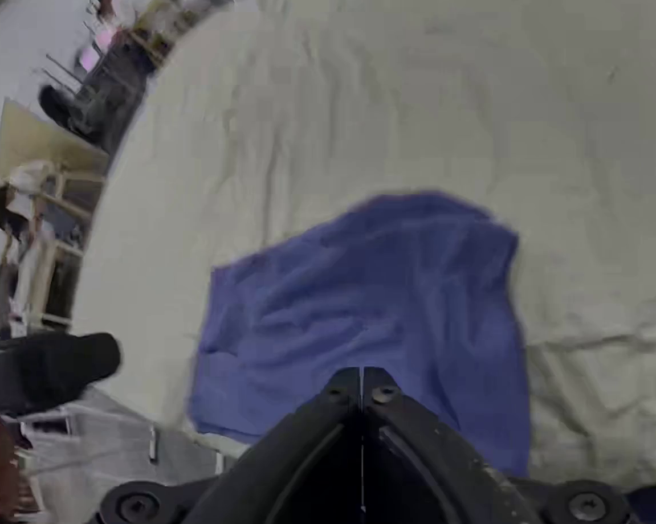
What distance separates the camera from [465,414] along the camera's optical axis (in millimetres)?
169

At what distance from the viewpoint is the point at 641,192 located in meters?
0.142

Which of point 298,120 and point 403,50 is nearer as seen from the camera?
point 403,50

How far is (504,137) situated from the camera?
21.2cm

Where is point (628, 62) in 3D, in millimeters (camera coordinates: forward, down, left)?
(155, -167, -255)

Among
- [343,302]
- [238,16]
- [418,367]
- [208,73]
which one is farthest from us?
[238,16]

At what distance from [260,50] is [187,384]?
0.544 m

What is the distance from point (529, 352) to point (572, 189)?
0.377ft

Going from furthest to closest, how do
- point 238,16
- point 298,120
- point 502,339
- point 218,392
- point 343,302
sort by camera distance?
point 238,16
point 298,120
point 218,392
point 343,302
point 502,339

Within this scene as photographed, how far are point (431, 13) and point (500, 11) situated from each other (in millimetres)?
88

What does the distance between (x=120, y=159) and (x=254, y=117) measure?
0.618m

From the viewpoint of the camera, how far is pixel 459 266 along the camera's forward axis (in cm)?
19.5

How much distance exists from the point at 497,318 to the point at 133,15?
350.0 centimetres

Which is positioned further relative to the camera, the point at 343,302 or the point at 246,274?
the point at 246,274

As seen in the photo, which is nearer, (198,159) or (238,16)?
(198,159)

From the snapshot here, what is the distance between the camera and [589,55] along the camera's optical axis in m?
0.179

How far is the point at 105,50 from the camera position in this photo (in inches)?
96.21

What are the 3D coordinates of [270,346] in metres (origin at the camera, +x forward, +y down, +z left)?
(0.265, 0.071, 0.049)

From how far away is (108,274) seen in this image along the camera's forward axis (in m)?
0.568

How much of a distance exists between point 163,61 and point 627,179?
3.774 m

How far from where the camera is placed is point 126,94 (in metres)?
3.377

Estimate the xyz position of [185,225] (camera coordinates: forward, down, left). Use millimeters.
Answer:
(430, -47, 202)

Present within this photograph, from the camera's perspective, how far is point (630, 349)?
12.9 centimetres
